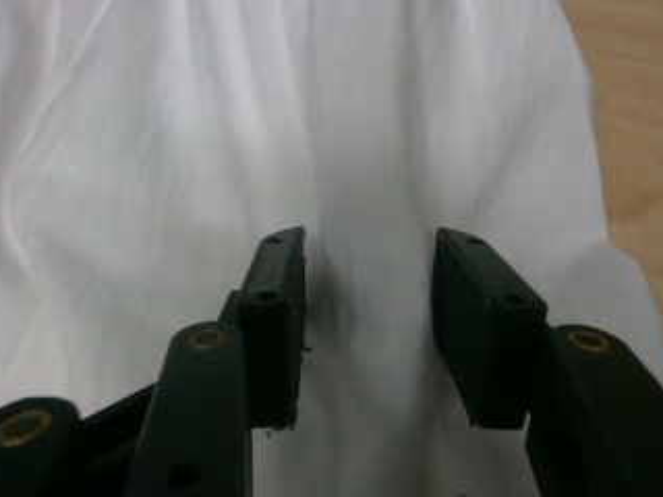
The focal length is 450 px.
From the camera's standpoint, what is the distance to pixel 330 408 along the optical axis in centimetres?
9.2

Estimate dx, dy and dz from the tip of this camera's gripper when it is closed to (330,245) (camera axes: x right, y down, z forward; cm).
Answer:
(-0.7, -0.7, -0.6)

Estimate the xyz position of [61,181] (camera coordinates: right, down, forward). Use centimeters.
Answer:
(-7.8, -1.9, 12.7)

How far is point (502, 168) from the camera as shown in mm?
112

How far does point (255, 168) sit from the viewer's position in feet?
0.40

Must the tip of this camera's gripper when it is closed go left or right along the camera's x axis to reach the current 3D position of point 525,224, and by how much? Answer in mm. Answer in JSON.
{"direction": "right", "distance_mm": 37}

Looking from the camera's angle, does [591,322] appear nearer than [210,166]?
Yes

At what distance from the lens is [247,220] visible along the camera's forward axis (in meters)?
0.12

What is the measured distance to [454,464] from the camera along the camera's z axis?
8.7 centimetres

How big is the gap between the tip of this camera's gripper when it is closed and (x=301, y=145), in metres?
0.04

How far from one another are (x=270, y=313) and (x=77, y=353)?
0.187 ft

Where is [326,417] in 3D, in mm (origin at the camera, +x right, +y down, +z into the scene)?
(-1, 34, 92)

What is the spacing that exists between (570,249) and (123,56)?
0.15 meters

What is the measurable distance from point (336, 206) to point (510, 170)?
44 mm

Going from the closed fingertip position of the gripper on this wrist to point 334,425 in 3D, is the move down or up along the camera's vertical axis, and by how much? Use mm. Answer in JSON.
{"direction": "down", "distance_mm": 29}

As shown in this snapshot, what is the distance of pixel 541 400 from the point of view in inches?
2.69

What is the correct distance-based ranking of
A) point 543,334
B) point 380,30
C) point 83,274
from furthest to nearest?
point 380,30, point 83,274, point 543,334

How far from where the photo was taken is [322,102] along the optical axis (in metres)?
0.13

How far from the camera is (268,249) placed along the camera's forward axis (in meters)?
0.09

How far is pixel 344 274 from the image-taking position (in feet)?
0.33

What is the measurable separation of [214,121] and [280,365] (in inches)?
3.42

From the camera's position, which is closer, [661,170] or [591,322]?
[591,322]

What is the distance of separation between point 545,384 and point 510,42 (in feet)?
0.36

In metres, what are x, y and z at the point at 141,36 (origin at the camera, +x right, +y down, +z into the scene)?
(-0.066, -0.074, 0.155)

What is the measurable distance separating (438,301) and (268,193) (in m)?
0.05

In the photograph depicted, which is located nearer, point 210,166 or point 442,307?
point 442,307

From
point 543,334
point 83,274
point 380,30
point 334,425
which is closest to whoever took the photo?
point 543,334
